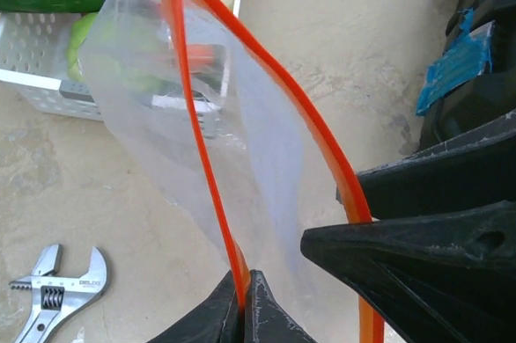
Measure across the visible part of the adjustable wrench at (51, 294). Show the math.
Physical size ≈ 5.4 cm
Edge pixels: (32, 271), (70, 316)
Size in pixels = √((70 − 32)² + (316 − 271)²) = 59 px
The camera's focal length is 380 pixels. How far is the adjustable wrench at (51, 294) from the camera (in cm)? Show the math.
Depth = focal length × physical size / size in pixels = 380 × 5.4 / 59 = 34.8 cm
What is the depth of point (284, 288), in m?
0.40
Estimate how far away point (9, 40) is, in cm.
34.4
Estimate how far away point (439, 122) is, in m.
0.34
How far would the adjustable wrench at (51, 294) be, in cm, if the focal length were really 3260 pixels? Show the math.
Depth = focal length × physical size / size in pixels = 3260 × 5.4 / 59 = 298.4 cm
